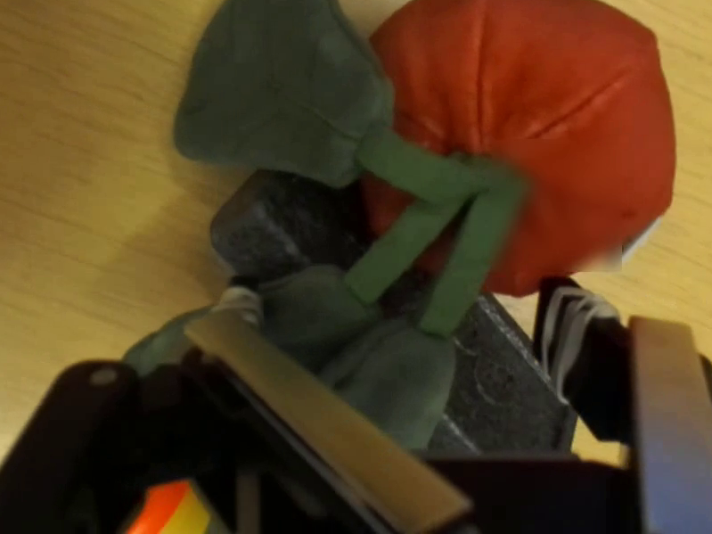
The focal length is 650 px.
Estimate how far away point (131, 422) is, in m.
0.103
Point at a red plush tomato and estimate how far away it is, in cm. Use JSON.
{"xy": [536, 88], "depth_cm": 13.3}
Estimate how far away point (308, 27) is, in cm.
15.1
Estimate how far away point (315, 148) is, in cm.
14.5
